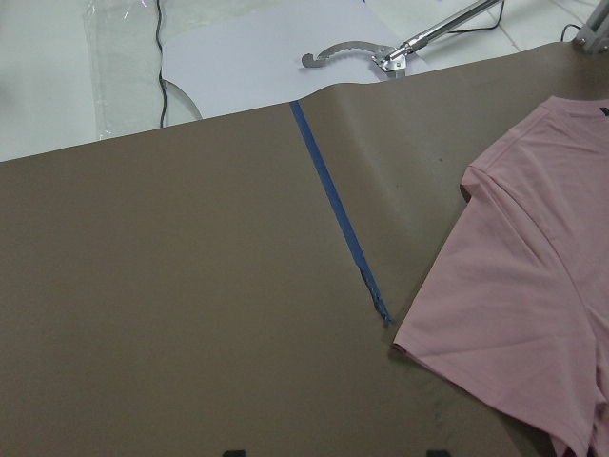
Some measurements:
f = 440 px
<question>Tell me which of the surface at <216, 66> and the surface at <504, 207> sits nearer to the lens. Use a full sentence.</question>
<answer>Between the surface at <216, 66> and the surface at <504, 207>, the one closer to the camera is the surface at <504, 207>.</answer>
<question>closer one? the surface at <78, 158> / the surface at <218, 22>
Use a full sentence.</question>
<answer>In the comparison between the surface at <78, 158> and the surface at <218, 22>, the closer to the camera is the surface at <78, 158>.</answer>
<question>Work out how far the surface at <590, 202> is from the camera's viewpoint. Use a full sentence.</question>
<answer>The depth of the surface at <590, 202> is 436 mm.</answer>
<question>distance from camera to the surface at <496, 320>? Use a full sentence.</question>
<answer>In camera coordinates, the surface at <496, 320> has a depth of 374 mm.</answer>
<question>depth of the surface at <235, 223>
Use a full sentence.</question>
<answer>From the look of it, the surface at <235, 223> is 403 mm from the camera.</answer>
